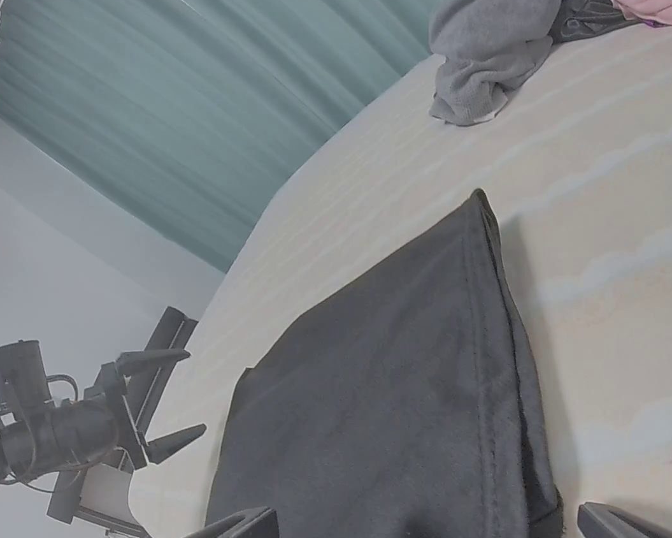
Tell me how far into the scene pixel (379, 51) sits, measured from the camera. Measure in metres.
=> That's 1.409 m.
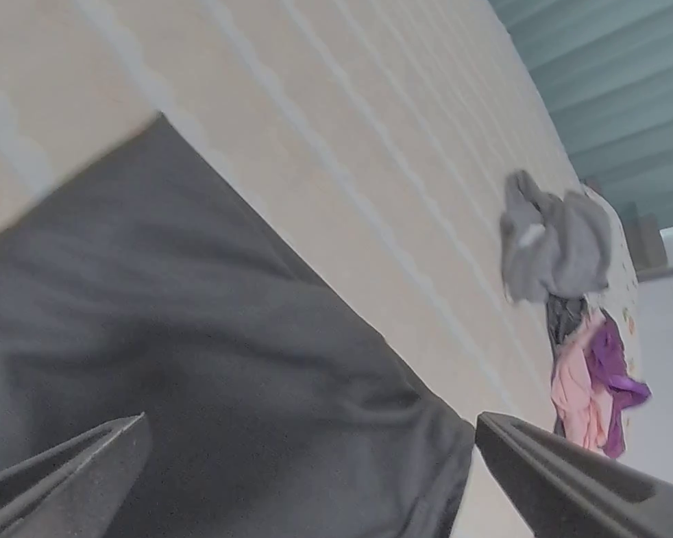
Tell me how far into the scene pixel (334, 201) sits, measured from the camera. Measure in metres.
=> That's 0.235 m.
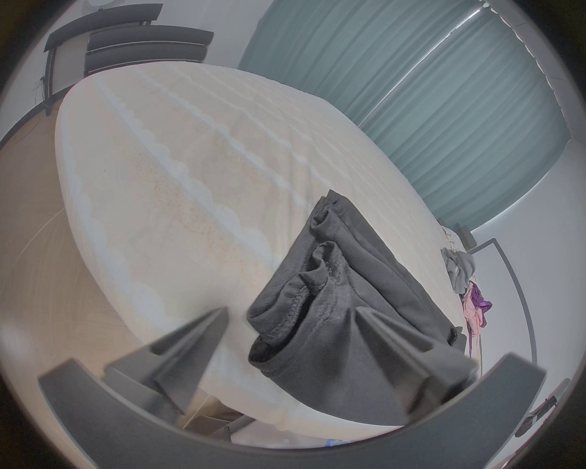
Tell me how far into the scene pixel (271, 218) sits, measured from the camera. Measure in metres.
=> That's 0.131 m.
